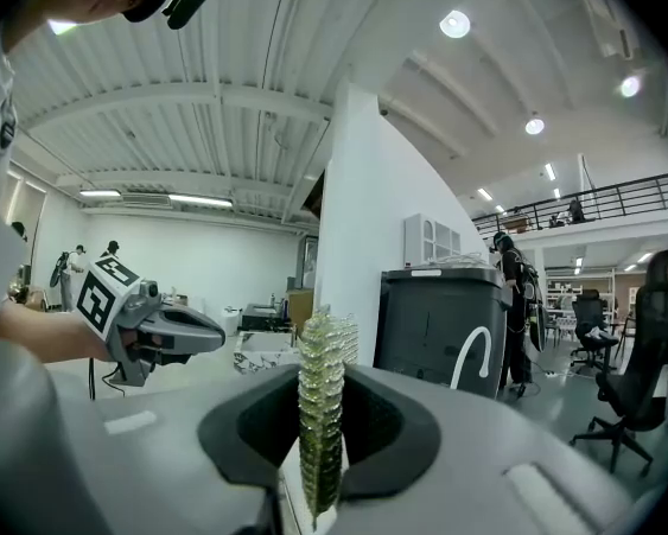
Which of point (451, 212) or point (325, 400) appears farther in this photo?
point (451, 212)

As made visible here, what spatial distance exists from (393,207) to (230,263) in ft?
10.979

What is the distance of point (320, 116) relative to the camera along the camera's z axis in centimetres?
125.6

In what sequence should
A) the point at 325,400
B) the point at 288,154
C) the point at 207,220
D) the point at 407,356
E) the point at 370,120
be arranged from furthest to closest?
the point at 207,220 → the point at 288,154 → the point at 370,120 → the point at 407,356 → the point at 325,400

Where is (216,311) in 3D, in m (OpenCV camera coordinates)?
(-2.484, 0.925, 3.279)

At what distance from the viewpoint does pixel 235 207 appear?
3349mm

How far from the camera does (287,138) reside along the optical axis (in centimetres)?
171.8

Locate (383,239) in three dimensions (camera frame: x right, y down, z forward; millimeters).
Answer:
(254, -146, 894)

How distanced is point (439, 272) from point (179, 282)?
436.7cm

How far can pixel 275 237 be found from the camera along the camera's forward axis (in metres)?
3.953

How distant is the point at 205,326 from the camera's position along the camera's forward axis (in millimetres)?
202

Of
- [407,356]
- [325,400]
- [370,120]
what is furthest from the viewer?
[370,120]

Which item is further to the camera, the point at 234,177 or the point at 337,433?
the point at 234,177

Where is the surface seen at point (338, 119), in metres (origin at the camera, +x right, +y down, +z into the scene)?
(0.042, -0.984, 0.996)

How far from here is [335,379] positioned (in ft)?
0.263

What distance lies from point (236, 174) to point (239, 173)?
0.215ft

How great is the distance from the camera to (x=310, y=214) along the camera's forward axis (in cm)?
329.8

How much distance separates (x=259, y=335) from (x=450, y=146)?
21.557ft

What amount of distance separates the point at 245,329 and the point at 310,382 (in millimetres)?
1750

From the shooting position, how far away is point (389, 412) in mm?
62

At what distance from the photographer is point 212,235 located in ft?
11.158

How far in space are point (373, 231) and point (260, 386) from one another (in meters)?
0.863
